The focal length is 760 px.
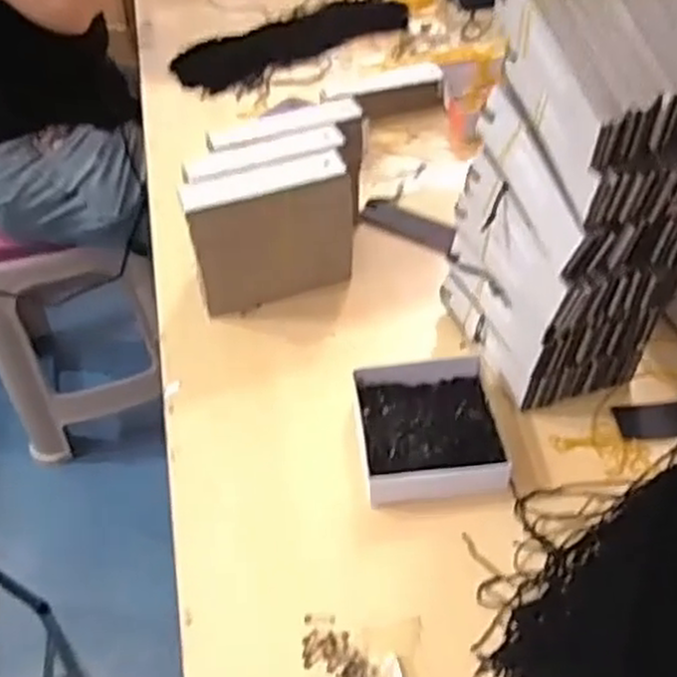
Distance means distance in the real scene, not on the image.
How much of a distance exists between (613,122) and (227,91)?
60.9cm

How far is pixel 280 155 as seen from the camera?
625mm

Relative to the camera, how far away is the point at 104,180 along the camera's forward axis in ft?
3.680

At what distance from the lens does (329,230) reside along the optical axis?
0.630 m

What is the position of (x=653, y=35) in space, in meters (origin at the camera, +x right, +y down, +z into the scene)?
(0.160, -0.149, 0.406)

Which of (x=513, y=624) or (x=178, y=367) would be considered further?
(x=178, y=367)

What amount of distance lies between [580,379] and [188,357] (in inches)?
11.87

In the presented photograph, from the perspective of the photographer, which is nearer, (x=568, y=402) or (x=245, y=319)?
(x=568, y=402)

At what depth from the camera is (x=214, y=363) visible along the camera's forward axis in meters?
0.605

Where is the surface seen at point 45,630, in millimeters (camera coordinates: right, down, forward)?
(-470, 476, 1177)

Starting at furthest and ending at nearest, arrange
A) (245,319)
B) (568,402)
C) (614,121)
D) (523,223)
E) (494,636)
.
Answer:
(245,319)
(568,402)
(523,223)
(494,636)
(614,121)

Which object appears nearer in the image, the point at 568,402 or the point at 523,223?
the point at 523,223

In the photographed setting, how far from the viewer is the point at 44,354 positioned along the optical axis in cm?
161.5

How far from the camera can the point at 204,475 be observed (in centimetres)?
52.6

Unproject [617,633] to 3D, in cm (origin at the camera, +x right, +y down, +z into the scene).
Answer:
(16.0, 17.1, 40.6)

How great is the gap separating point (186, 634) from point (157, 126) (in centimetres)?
57.7

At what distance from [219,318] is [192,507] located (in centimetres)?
18.8

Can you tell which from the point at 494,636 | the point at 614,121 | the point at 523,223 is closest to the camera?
the point at 614,121

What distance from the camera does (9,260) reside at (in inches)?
49.49

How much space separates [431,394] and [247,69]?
53.9 centimetres

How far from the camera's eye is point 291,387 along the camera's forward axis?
23.09 inches

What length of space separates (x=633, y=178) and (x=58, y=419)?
1.218m

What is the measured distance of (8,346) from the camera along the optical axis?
4.253ft
